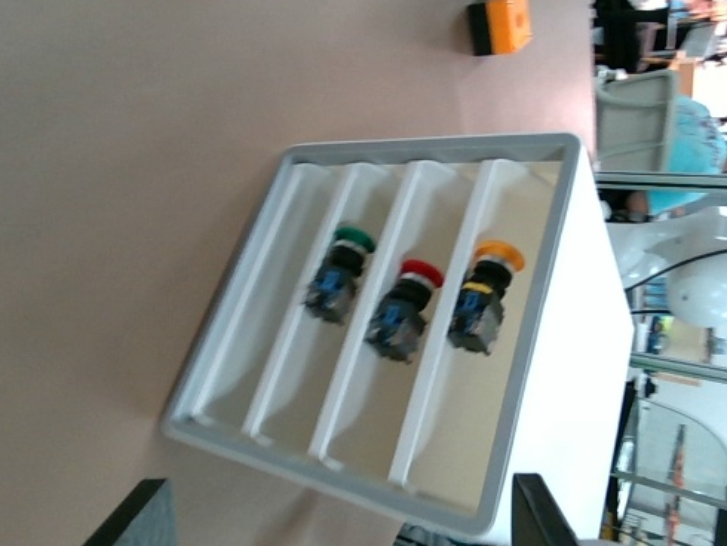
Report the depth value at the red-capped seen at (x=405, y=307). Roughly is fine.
44 cm

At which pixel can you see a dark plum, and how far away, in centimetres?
not in view

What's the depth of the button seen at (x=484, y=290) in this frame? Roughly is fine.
40 cm

